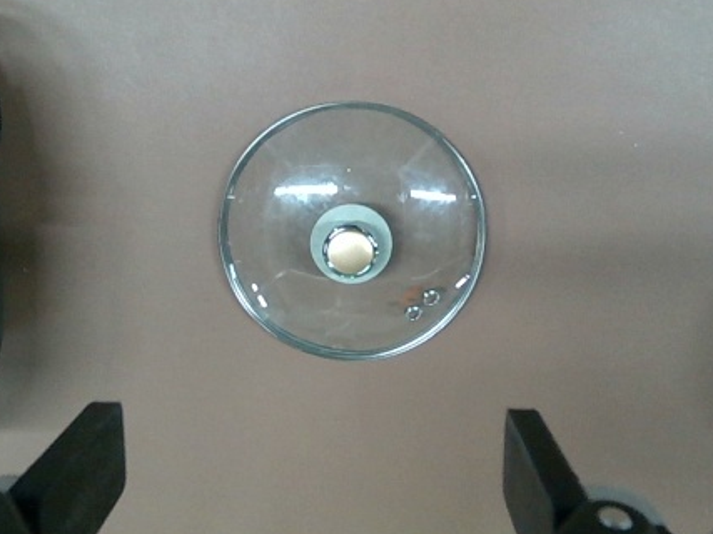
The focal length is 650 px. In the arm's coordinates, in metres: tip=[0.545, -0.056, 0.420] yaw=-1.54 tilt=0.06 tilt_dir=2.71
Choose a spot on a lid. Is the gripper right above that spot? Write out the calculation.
Lid: pixel (353, 212)
Going straight down, the gripper lands at: (357, 204)
Offset right in the picture ≈ -0.004 m
Offset up in the picture ≈ -0.006 m
Picture right, in the arm's axes = (cos(yaw), sin(yaw)) = (cos(-1.54), sin(-1.54)) = (0.031, -1.000)
Picture up, in the arm's axes = (-sin(yaw), cos(yaw)) = (1.000, 0.031)
Move = offset right × picture right + offset up × picture up = -0.004 × (0.031, -1.000) + (-0.006) × (1.000, 0.031) = (-0.006, 0.004) m
New position = tip + move = (0.545, -0.056) + (-0.006, 0.004) = (0.539, -0.052) m
Length of the move = √((-0.006)² + 0.004²) = 0.007 m
Lined up (within 0.02 m)? 0.007 < 0.02, so yes
